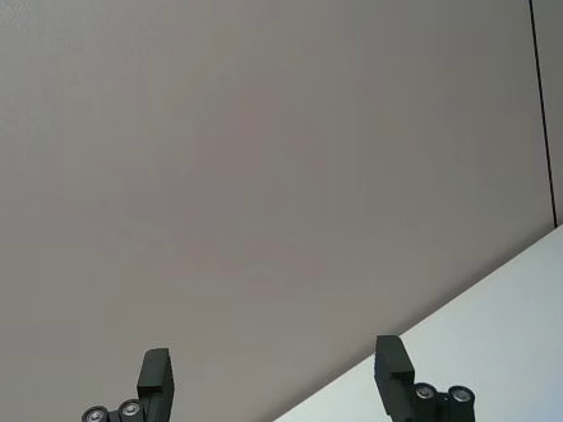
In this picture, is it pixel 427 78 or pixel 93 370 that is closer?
pixel 93 370

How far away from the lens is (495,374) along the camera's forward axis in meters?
0.361

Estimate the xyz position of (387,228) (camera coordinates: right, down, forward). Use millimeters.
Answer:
(96, 16, 467)

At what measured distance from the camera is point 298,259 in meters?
0.415

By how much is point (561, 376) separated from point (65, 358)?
0.332 m

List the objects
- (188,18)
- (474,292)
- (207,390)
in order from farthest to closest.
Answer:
(474,292) > (207,390) > (188,18)

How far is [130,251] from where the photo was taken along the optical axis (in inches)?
13.16

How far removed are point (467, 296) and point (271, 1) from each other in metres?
0.290

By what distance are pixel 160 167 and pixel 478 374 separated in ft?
0.864

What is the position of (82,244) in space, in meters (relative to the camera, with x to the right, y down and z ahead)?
(-0.128, 0.021, 0.316)

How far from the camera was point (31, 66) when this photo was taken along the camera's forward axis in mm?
281

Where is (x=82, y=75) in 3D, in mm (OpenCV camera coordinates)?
(-122, -83, 297)

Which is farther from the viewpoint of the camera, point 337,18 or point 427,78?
point 427,78

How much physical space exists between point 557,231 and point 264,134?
0.312 meters

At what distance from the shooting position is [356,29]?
40.6 cm

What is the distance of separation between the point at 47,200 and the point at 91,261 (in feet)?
0.161

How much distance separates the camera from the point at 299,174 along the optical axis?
1.312 feet

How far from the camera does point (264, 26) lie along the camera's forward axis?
35.9 centimetres

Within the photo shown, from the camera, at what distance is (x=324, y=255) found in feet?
1.411

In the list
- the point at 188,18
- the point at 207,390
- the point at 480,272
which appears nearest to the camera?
the point at 188,18

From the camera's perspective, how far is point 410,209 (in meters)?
0.480

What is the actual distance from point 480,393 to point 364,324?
5.30 inches
